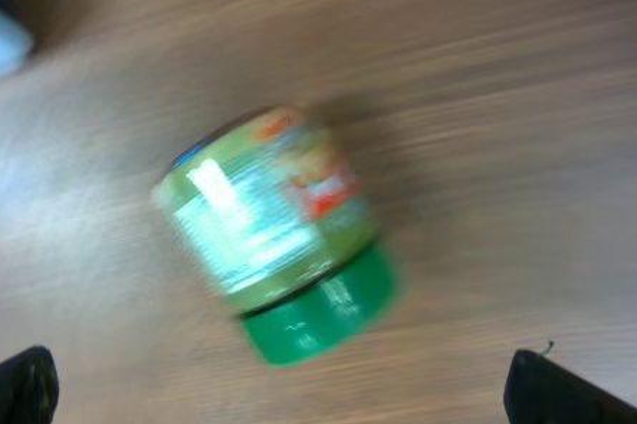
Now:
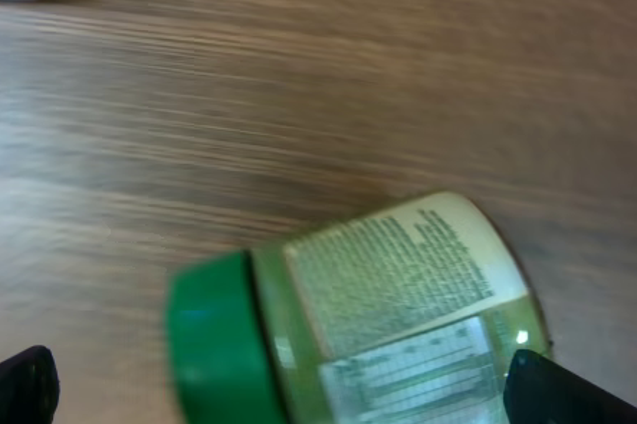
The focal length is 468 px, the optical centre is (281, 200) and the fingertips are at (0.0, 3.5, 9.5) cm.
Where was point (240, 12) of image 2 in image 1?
[163, 13]
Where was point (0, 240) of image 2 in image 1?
[71, 238]
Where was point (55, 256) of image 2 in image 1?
[111, 235]
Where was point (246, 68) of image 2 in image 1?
[181, 53]
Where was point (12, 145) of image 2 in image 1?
[53, 171]
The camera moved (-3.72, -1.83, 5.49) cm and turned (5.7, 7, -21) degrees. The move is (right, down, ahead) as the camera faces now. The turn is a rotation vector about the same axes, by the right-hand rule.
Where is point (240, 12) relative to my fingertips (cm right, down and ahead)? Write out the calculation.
In image 1: (163, 13)
Lens distortion: small
Corrected for the turn = (163, 13) rotated by (-5.7, -7, 21) degrees = (174, 20)
Disparity in x = 174 - 240 = -66 px
Pixels from centre = 174 - 281 = -107 px
Depth = (focal length * move right - pixels from centre * move ahead) / disparity = (468 * (-3.72) - (-107) * 5.49) / (-66) = (-1740.96 - (-587.43)) / (-66) = -1153.53 / (-66) = 17.5 cm
Right of the camera = (x - centre x) * depth / focal length = (240 - 281) * 17.5 / 468 = -1.5 cm
Down from the camera = (y - centre y) * depth / focal length = (12 - 200) * 17.5 / 468 = -7.0 cm
Offset = (right, down, depth) - fingertips = (-1.5, -7.0, 17.5) - (0.0, 3.5, 9.5) = (-1.5, -10.5, 8.0) cm
Between the fingers? no
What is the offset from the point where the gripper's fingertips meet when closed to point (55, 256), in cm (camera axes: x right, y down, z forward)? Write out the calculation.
In image 1: (111, 235)
Lens distortion: small
Corrected for the turn = (111, 235) rotated by (-5.7, -7, 21) degrees = (33, 206)
Disparity in y = 206 - 256 = -50 px
Pixels from centre = 206 - 200 = 6 px
Depth = (focal length * move down - pixels from centre * move ahead) / disparity = (468 * (-1.83) - 6 * 5.49) / (-50) = (-856.44 - 32.94) / (-50) = -889.38 / (-50) = 17.8 cm
Right of the camera = (x - centre x) * depth / focal length = (55 - 281) * 17.8 / 468 = -8.6 cm
Down from the camera = (y - centre y) * depth / focal length = (256 - 200) * 17.8 / 468 = 2.1 cm
Offset = (right, down, depth) - fingertips = (-8.6, 2.1, 17.8) - (0.0, 3.5, 9.5) = (-8.6, -1.4, 8.3) cm
Between the fingers? no
